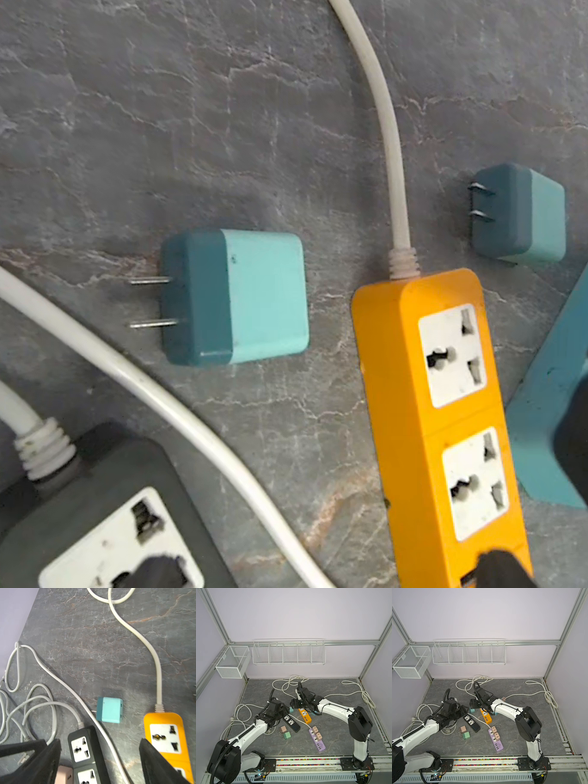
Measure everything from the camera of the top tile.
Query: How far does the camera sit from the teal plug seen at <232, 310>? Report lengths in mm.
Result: 187
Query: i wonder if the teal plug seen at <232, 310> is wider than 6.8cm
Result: nope
